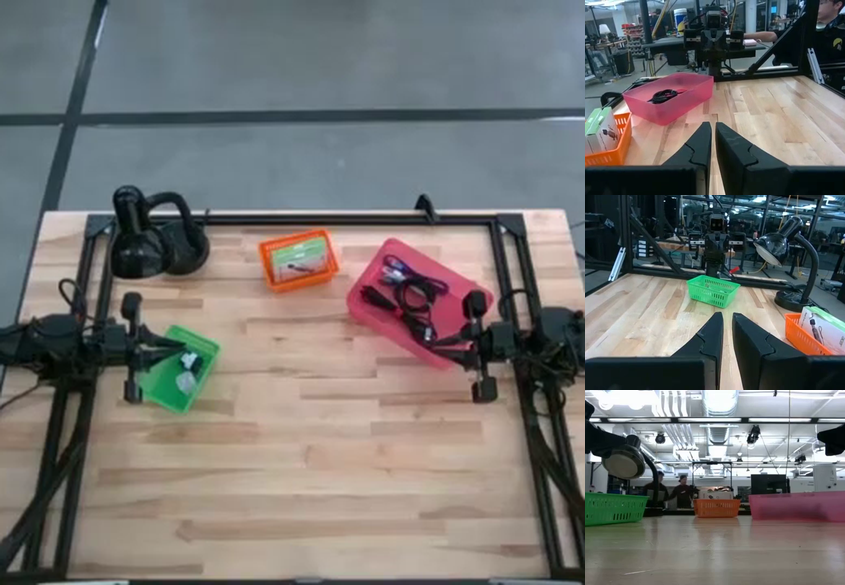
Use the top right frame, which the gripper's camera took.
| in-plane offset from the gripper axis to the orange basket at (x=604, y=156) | left: 0.180 m and down: 0.151 m |
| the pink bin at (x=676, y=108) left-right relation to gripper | left |
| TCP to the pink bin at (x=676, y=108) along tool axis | 0.339 m |
